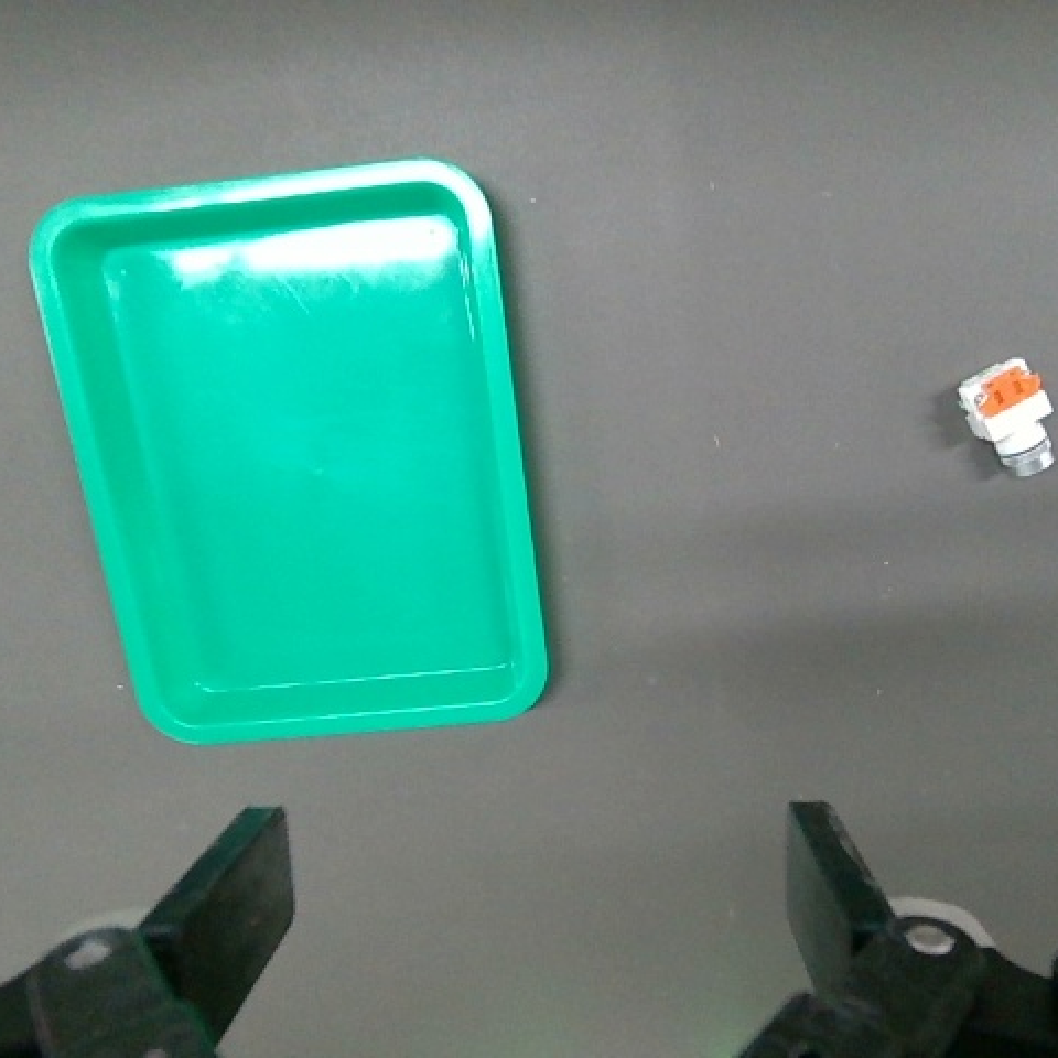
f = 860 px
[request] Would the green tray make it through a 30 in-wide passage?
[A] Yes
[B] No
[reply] [A]
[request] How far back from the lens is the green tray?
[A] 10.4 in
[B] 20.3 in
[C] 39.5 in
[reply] [B]
